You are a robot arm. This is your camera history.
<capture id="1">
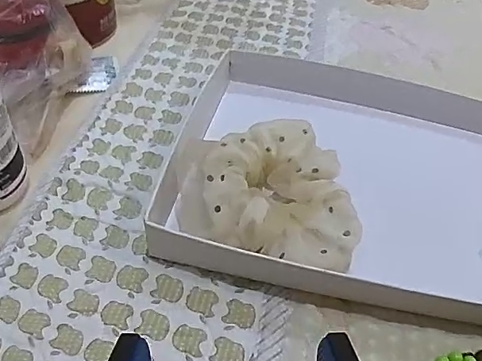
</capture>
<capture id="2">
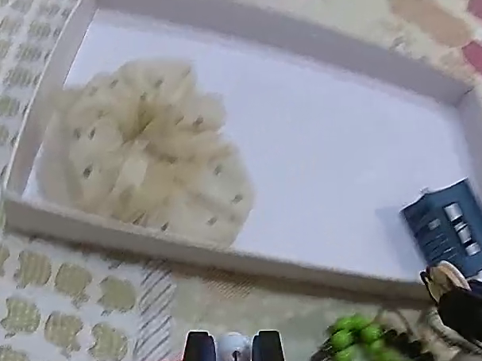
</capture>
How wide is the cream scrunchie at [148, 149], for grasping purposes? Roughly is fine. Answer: 4 in
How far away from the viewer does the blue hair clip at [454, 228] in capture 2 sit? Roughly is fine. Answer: 12 in
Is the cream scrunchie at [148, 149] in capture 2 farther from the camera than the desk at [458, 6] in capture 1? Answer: Nope
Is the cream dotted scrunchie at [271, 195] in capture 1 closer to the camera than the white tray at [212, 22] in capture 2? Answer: Yep
